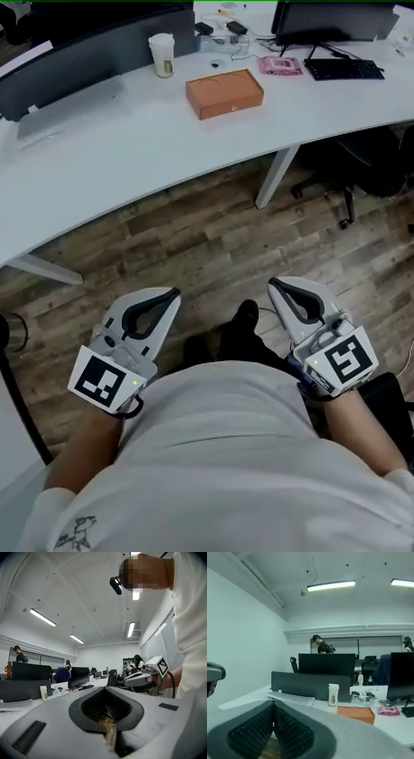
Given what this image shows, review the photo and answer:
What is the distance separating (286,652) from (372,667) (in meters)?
2.806

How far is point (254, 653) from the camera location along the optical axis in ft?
6.643

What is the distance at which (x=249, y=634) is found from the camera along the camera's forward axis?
188.1cm

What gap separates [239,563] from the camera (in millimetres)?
1510

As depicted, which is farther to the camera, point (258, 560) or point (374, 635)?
point (374, 635)

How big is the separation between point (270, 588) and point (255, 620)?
1.597 metres

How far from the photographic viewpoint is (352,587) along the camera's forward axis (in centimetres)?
334.6

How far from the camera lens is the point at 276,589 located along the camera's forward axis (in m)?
2.887

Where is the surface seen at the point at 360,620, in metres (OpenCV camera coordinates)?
(1.844, -1.178, 3.795)

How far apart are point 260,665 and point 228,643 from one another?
0.994m

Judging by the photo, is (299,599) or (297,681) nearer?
(297,681)

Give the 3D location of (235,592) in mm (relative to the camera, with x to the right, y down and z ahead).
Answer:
(-1327, -1182, 1438)

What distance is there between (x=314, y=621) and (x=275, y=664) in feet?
7.247

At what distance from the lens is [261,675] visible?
224.4 cm

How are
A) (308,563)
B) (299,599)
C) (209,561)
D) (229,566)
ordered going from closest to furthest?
(209,561) → (229,566) → (308,563) → (299,599)

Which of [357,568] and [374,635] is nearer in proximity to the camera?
[357,568]

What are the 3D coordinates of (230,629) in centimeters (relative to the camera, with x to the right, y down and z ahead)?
(-127.3, -41.6, 138.5)

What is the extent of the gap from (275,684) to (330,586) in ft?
8.720

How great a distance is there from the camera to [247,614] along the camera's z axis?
1815 millimetres

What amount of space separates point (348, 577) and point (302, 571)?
4.726 ft

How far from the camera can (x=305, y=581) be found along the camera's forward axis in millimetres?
2745

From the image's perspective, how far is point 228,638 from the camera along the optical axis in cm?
134.3

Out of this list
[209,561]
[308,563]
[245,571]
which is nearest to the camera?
[209,561]
